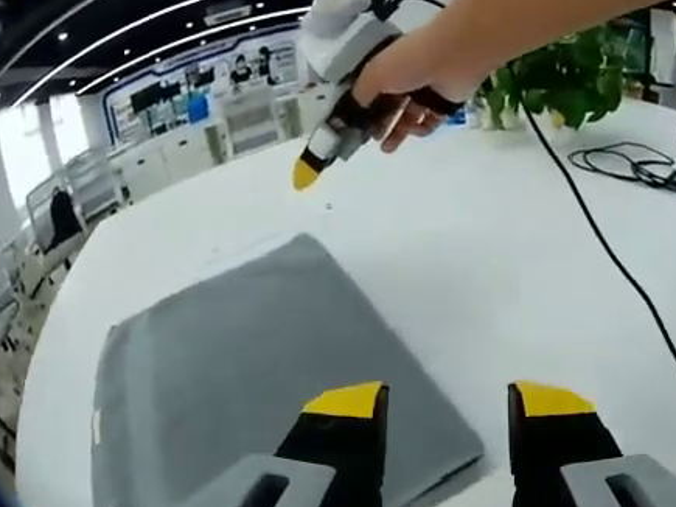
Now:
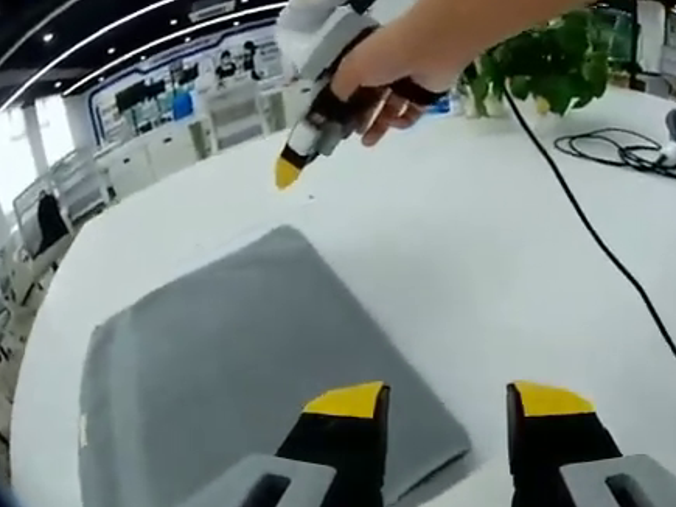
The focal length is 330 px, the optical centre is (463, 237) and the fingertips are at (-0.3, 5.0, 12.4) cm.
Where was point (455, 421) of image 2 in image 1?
[469, 428]
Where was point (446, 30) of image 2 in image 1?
[468, 41]
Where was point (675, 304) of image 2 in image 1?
out of view
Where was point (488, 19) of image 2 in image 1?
[510, 32]
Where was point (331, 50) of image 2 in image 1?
[354, 56]
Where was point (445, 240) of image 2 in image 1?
[462, 251]
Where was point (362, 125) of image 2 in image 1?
[381, 132]
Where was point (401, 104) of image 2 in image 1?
[420, 113]
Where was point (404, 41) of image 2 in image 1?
[427, 50]
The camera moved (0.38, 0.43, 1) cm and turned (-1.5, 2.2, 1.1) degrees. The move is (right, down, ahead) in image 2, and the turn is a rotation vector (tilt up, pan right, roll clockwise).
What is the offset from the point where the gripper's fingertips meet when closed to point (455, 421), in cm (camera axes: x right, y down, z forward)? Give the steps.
In image 1: (469, 428)
Lens distortion: too large to triangulate
Depth by eye ≈ 19.5 cm
Right of the camera ≈ -0.5 cm
Down from the camera ≈ 12.3 cm
Offset = (right, down, depth) − fingertips = (-0.5, 12.3, 19.5) − (-0.3, 5.0, 12.4) = (-0.2, 7.3, 7.1) cm
Between the fingers? no
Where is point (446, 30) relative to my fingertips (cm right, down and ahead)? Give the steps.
In image 1: (468, 41)
Lens distortion: too large to triangulate
Depth by eye ≈ 17.6 cm
Right of the camera ≈ -1.0 cm
Down from the camera ≈ -12.8 cm
Offset = (right, down, depth) − fingertips = (-1.0, -12.8, 17.6) − (-0.3, 5.0, 12.4) = (-0.7, -17.8, 5.2) cm
Between the fingers? no
